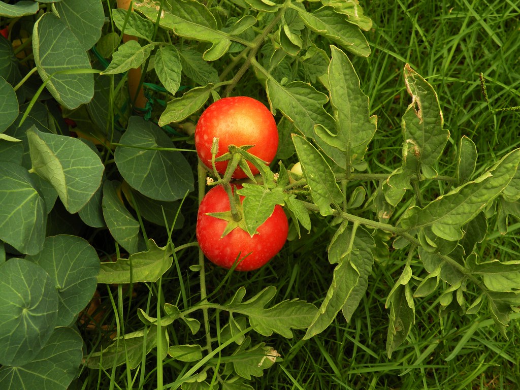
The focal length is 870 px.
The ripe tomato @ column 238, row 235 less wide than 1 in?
No
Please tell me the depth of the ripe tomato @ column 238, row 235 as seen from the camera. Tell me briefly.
Approximately 24.8 in.
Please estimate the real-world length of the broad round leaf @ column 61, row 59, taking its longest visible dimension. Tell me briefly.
It measures roughly 2.8 in.
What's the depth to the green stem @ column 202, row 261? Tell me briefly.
Roughly 26.7 in from the viewpoint.
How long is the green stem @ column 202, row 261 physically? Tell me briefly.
About 5.8 in.
